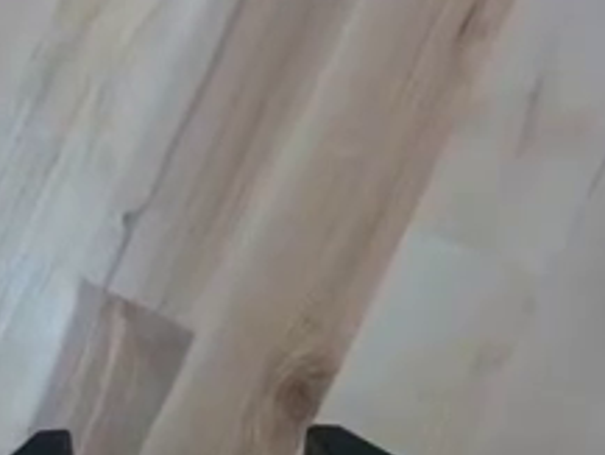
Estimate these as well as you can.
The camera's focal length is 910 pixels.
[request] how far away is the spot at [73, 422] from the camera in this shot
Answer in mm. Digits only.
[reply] 276
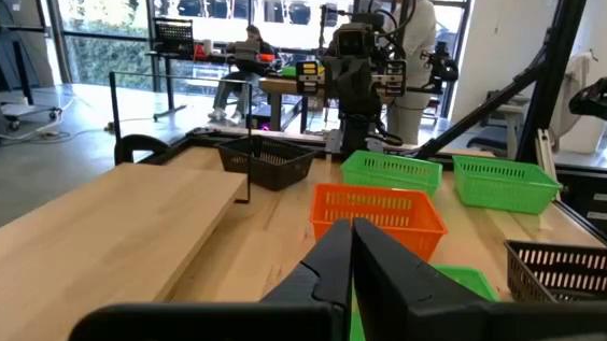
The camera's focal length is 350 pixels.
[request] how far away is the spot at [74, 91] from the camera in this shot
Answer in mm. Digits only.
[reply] 4008
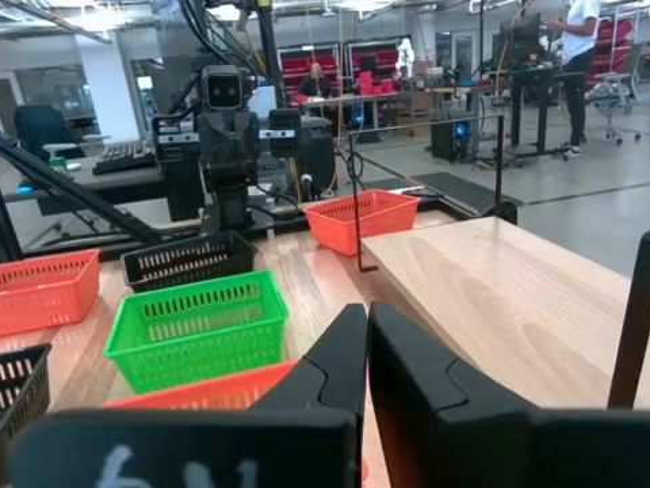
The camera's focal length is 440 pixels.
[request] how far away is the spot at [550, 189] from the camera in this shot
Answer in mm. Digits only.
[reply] 3525
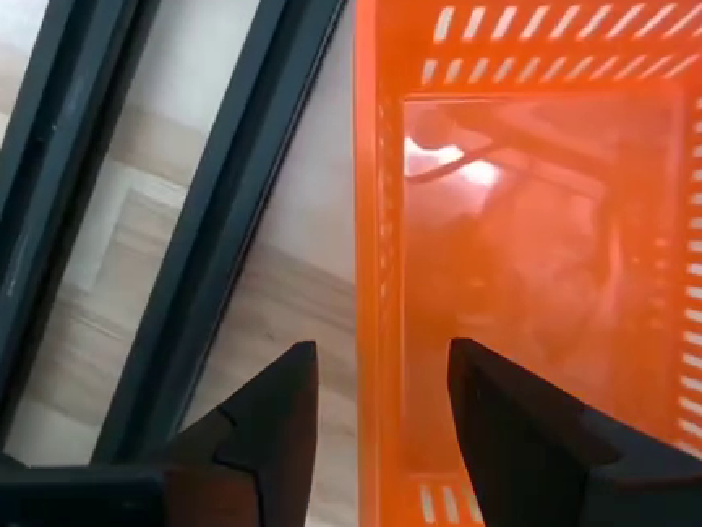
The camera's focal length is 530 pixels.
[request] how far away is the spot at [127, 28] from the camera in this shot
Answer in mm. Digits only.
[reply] 152
